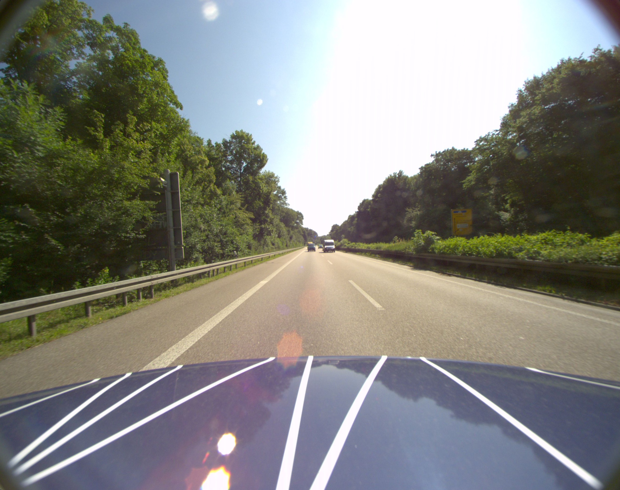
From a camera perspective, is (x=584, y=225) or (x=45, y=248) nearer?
(x=45, y=248)

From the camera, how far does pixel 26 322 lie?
384 centimetres

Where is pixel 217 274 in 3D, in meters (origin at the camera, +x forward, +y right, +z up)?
(11.94, -5.13, -1.50)

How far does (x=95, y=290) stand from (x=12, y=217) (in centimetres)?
235

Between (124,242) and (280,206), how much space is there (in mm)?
71144

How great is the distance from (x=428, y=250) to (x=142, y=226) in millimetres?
14068

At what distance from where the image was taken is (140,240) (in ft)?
24.2

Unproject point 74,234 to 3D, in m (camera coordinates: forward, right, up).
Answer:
(6.17, -6.71, 0.35)

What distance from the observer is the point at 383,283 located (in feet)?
28.7

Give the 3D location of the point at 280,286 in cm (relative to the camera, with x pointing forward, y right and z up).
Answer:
(887, -125, -161)

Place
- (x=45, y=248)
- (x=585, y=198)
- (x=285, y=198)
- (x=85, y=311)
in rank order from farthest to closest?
1. (x=285, y=198)
2. (x=585, y=198)
3. (x=45, y=248)
4. (x=85, y=311)

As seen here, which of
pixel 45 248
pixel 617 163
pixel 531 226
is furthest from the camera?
pixel 531 226

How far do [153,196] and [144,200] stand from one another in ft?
1.38

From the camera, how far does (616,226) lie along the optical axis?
56.5 ft

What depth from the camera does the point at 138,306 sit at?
6.39 m

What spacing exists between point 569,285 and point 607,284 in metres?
1.98

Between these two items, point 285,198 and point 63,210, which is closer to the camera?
point 63,210

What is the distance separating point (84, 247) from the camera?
646cm

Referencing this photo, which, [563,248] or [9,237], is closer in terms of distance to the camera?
[9,237]

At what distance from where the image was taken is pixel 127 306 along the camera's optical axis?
6.30 m

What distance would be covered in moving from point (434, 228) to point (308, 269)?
117 ft

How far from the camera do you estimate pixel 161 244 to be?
8.89 meters

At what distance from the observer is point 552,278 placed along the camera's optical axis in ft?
20.8
